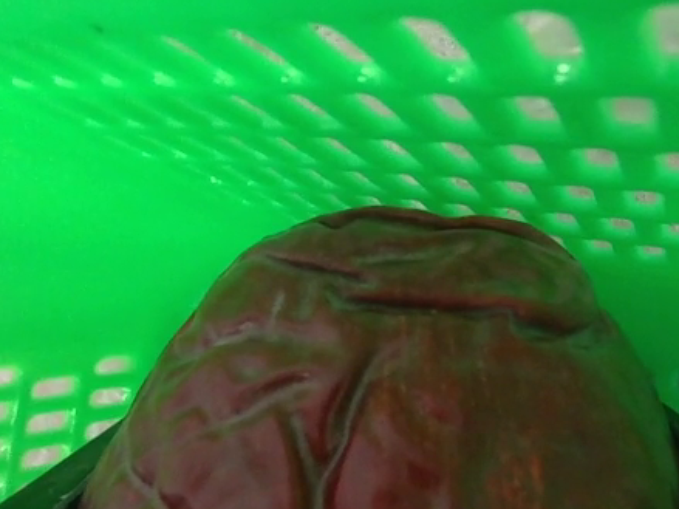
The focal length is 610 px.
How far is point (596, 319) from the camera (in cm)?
7.4
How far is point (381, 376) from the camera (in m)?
0.062
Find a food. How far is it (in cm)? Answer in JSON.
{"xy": [402, 395], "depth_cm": 6.1}
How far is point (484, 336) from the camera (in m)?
0.066
